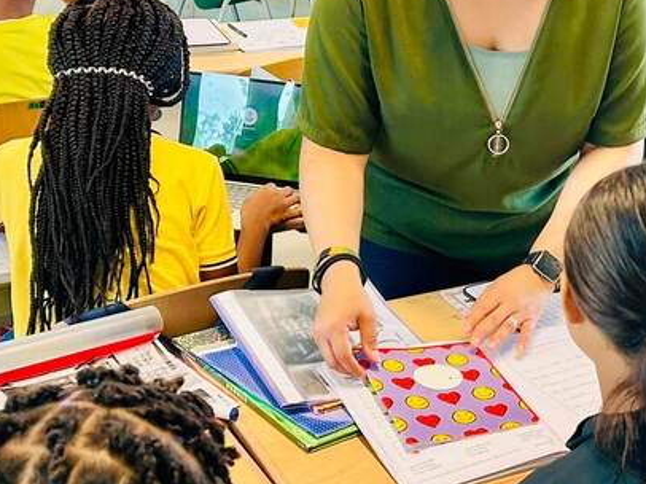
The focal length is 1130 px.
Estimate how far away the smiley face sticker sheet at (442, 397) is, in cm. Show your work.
Edges: (374, 397), (521, 397)
Real size ≈ 20.0 cm
Size in the image = 521 - 374 = 147 px
Distance = focal length · real size / size in the image = 1130 · 20.0 / 147 = 153.7 cm
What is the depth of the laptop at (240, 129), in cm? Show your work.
Edges: (180, 134), (300, 134)
Real size ≈ 31.0 cm
Size in the image = 300 - 180 = 120 px
Distance = focal length · real size / size in the image = 1130 · 31.0 / 120 = 291.9 cm
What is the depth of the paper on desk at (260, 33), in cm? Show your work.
Edges: (229, 37), (305, 33)
Real size ≈ 25.4 cm
Size in the image = √((305 - 229)² + (37 - 33)²) = 76 px
Distance = focal length · real size / size in the image = 1130 · 25.4 / 76 = 377.7 cm
